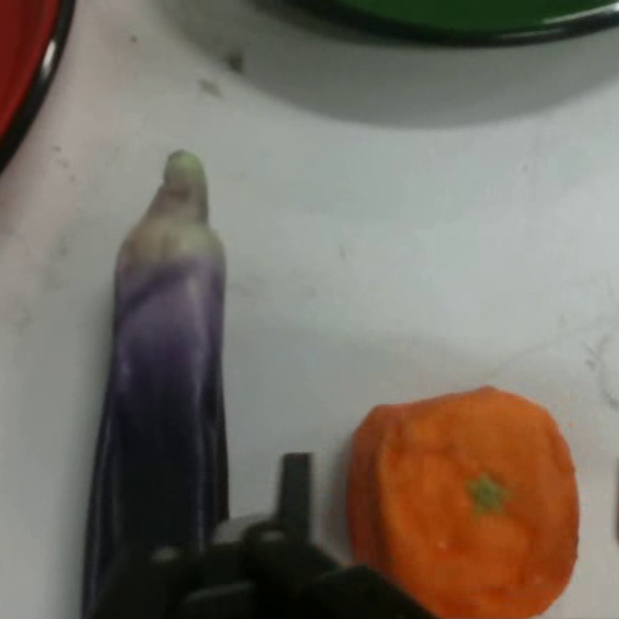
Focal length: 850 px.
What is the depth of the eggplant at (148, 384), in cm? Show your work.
True size ≈ 2.9 cm
Edge pixels: (108, 381), (221, 392)
Size in pixels = √((221 - 108)² + (392 - 381)²) = 114 px
Distance from the camera = focal length × true size / size in pixels = 850 × 2.9 / 114 = 21.6 cm
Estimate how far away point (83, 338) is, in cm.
24.7
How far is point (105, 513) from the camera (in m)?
0.209
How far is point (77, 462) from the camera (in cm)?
24.0
